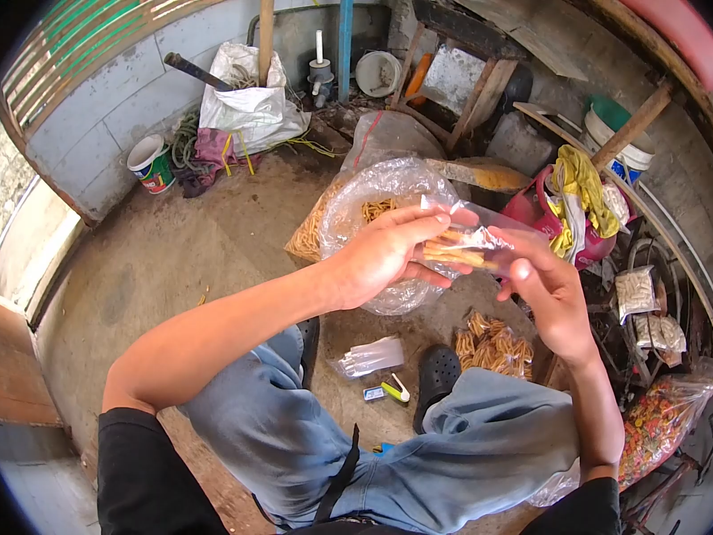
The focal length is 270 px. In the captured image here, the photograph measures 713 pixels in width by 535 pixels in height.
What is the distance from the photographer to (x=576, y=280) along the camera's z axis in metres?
0.18

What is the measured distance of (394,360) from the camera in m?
0.72

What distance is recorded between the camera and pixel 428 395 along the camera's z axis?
64.6 centimetres

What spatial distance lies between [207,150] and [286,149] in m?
0.32

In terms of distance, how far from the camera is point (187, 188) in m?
0.88

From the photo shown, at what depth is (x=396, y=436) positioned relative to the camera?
2.157 ft

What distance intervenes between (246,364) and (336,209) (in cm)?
41.8

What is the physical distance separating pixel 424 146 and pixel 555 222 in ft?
1.67

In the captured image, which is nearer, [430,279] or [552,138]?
[430,279]

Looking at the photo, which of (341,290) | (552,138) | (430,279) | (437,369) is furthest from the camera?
(552,138)

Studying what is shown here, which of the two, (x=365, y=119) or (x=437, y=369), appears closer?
(x=437, y=369)

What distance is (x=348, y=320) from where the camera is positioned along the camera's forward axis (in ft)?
2.54

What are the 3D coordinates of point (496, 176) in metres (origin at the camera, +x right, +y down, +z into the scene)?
(0.403, -0.270, 0.693)

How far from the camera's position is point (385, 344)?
726 millimetres

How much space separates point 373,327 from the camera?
0.78 m

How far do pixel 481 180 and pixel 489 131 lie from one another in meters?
0.78

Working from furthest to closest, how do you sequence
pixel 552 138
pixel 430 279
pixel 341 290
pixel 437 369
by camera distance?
pixel 552 138 > pixel 437 369 > pixel 430 279 > pixel 341 290

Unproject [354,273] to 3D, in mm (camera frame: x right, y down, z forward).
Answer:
(-2, 4, 210)

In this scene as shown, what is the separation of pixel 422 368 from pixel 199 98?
4.295ft

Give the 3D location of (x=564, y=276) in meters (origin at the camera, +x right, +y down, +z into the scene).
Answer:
(0.176, 0.005, 0.183)

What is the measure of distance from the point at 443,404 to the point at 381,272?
1.686 ft

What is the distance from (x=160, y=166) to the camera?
2.675 ft

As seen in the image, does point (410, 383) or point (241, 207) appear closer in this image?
point (410, 383)
